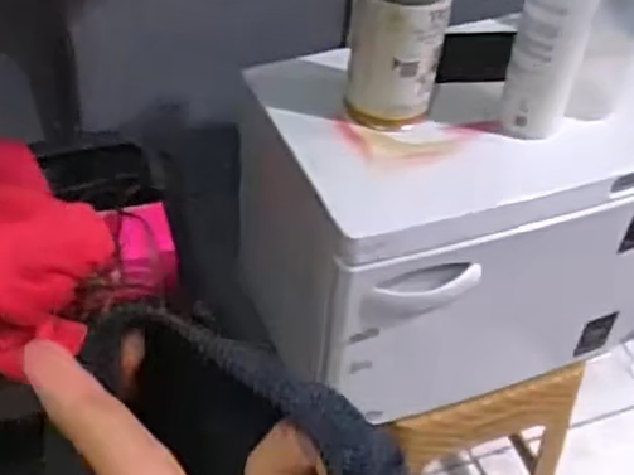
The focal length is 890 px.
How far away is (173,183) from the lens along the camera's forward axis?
3.279 ft

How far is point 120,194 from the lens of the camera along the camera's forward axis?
39.41 inches

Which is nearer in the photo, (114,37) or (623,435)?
(114,37)

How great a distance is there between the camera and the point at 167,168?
3.278ft

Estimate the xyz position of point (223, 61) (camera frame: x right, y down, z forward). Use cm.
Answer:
(-10.1, -18.8, 97.3)

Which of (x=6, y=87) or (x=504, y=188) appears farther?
(x=6, y=87)

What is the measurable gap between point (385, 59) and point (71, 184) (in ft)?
1.267

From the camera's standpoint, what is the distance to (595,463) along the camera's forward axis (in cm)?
148.7

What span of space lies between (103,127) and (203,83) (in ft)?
0.395

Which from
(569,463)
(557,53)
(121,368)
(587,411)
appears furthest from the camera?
(587,411)

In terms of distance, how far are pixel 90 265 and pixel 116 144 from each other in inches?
6.37

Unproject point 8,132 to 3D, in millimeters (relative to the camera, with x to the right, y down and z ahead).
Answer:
(-345, -117, 991)

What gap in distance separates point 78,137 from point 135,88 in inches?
3.41

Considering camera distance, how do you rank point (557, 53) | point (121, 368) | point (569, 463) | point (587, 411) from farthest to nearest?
point (587, 411) > point (569, 463) > point (557, 53) > point (121, 368)

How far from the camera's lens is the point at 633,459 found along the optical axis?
150.1 cm

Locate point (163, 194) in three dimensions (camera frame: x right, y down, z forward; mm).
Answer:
(-170, -47, 984)

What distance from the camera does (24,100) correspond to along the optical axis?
976 mm

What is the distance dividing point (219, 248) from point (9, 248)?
0.261m

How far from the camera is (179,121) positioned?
3.236ft

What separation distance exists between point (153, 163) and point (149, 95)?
0.074 m

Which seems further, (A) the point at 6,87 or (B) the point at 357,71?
(A) the point at 6,87

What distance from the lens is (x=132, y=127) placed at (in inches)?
38.80

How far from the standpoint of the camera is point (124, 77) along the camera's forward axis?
3.161ft
